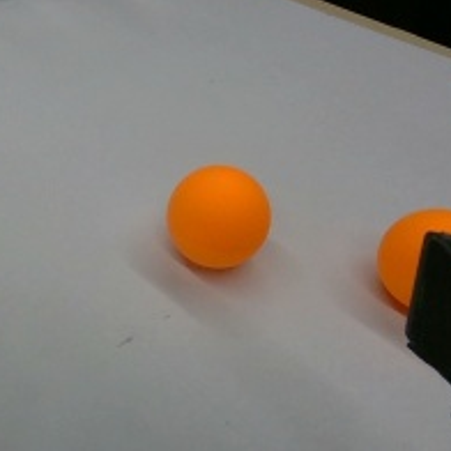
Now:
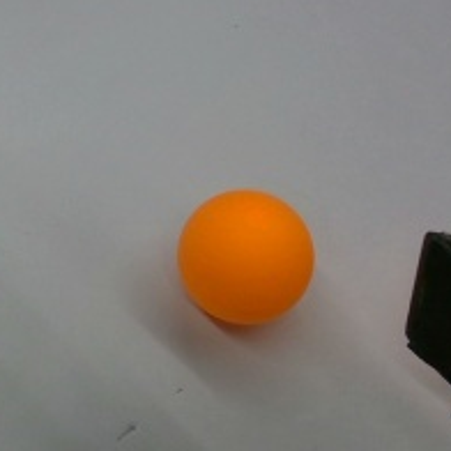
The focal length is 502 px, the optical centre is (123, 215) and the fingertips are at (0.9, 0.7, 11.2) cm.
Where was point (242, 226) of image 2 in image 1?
[216, 190]
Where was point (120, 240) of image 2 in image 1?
[118, 216]
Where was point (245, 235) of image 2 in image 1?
[217, 197]
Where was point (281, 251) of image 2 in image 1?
[245, 210]
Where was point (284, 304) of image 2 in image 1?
[249, 249]
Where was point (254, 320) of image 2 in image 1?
[225, 264]
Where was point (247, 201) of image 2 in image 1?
[219, 172]
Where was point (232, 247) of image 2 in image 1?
[208, 200]
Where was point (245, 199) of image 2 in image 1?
[218, 171]
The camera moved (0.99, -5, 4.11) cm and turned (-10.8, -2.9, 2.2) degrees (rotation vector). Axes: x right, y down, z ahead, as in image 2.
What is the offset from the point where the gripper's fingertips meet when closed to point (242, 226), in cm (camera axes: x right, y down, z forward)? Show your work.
In image 1: (216, 190)
Lens distortion: small
Corrected for the turn = (216, 190) rotated by (10.8, 2.9, -2.2) degrees = (243, 88)
Parallax in y = 88 − 226 = -138 px
Pixels from centre = 88 − 215 = -127 px
Depth = (focal length × move down − pixels from centre × move ahead) / parallax = (502 × (-5) − (-127) × 4.11) / (-138) = (-2510 − (-521.97)) / (-138) = -1988.03 / (-138) = 14.4 cm
Right of the camera = (x − centre x) × depth / focal length = (242 − 123) × 14.4 / 502 = 3.4 cm
Down from the camera = (y − centre y) × depth / focal length = (226 − 215) × 14.4 / 502 = 0.3 cm
Offset = (right, down, depth) − fingertips = (3.4, 0.3, 14.4) − (0.9, 0.7, 11.2) = (2.5, -0.4, 3.2) cm
Between the fingers? no
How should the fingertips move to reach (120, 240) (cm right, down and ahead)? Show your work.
In image 1: (118, 216)
Lens distortion: small
Corrected for the turn = (118, 216) rotated by (10.8, 2.9, -2.2) degrees = (142, 120)
Parallax in y = 120 − 240 = -120 px
Pixels from centre = 120 − 215 = -95 px
Depth = (focal length × move down − pixels from centre × move ahead) / parallax = (502 × (-5) − (-95) × 4.11) / (-120) = (-2510 − (-390.45)) / (-120) = -2119.55 / (-120) = 17.7 cm
Right of the camera = (x − centre x) × depth / focal length = (120 − 123) × 17.7 / 502 = -0.1 cm
Down from the camera = (y − centre y) × depth / focal length = (240 − 215) × 17.7 / 502 = 0.9 cm
Offset = (right, down, depth) − fingertips = (-0.1, 0.9, 17.7) − (0.9, 0.7, 11.2) = (-1.0, 0.2, 6.5) cm
Between the fingers? no
